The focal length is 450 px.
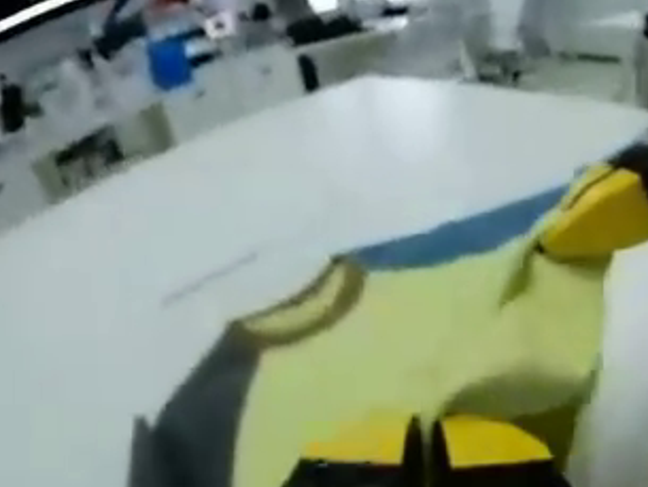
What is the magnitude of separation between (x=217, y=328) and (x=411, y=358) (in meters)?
0.177

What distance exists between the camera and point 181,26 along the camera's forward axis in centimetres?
525.2

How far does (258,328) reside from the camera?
35.6 centimetres

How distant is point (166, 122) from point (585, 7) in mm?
3952

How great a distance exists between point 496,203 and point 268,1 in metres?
4.416

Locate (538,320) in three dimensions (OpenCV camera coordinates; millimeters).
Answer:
(71, 27, 139)

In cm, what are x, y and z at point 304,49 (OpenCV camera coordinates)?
(-14.6, -111.0, 246.0)

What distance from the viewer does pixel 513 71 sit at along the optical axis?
3061mm

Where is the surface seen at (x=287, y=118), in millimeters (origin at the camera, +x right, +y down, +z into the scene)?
(-85, -273, 969)

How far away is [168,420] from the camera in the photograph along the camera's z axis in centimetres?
29.6

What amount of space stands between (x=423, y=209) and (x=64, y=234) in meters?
0.614

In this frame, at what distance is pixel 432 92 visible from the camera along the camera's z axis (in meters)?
0.895

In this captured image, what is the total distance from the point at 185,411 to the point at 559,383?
0.258m

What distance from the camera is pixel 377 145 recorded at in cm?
67.8

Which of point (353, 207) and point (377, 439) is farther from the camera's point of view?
point (353, 207)

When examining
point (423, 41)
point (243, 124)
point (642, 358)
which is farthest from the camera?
point (423, 41)

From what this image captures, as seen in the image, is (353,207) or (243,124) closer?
(353,207)

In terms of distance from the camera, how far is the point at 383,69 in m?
2.453

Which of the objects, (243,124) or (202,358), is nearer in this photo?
(202,358)

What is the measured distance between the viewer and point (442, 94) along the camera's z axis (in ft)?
2.841

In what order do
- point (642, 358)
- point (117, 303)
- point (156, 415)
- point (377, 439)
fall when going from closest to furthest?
point (377, 439), point (642, 358), point (156, 415), point (117, 303)

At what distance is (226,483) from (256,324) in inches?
5.69

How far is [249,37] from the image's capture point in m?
3.994
